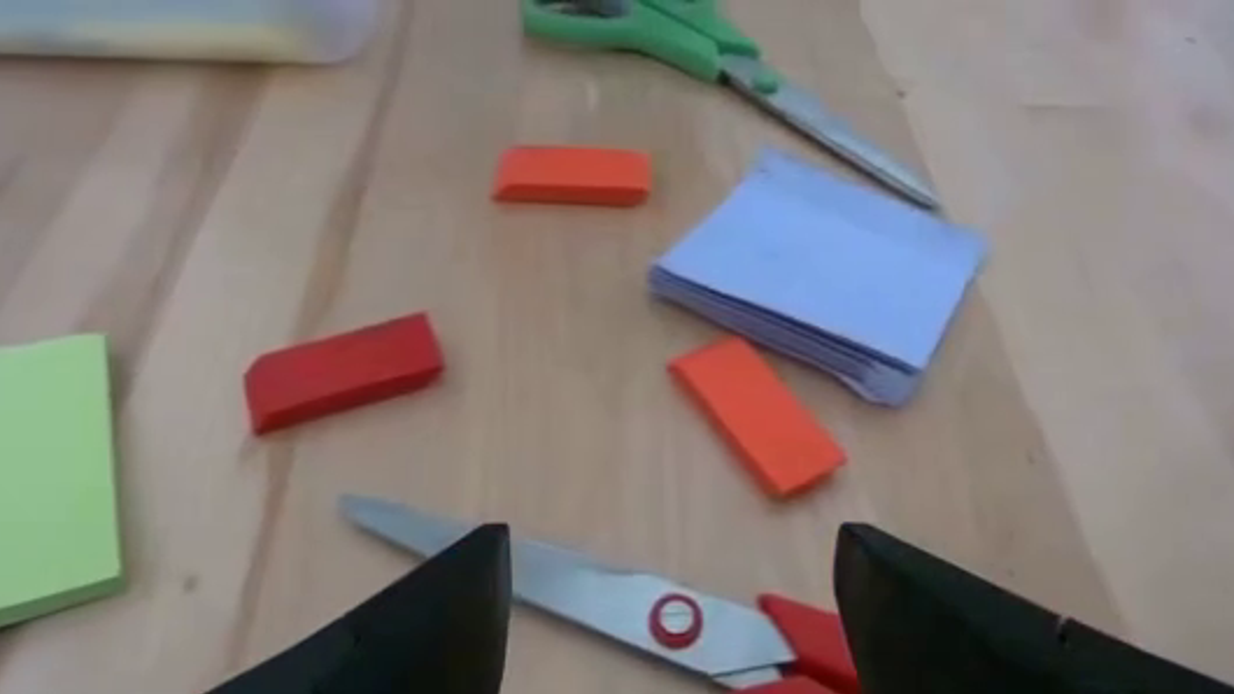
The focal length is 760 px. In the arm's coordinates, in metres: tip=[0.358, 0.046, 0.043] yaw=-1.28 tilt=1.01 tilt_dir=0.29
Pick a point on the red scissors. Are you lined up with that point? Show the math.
Red scissors: pixel (653, 627)
Where the gripper would land if lowered straight down: (651, 678)
Error right in the picture ~ 0.000 m
Error up in the picture ~ 0.008 m
Picture right, in the arm's axes = (cos(yaw), sin(yaw)) = (cos(-1.28), sin(-1.28)) = (0.287, -0.958)
Picture up, in the arm's axes = (-sin(yaw), cos(yaw)) = (0.958, 0.287)
Move = error right * picture right + error up * picture up = 0.000 * (0.287, -0.958) + 0.008 * (0.958, 0.287) = (0.008, 0.002) m
Target = tip + move = (0.358, 0.046) + (0.008, 0.002) = (0.366, 0.048) m
Distance to move = sqrt(0.008**2 + 0.002**2) = 0.008 m
Lined up (within 0.02 m)? 0.008 < 0.02, so yes
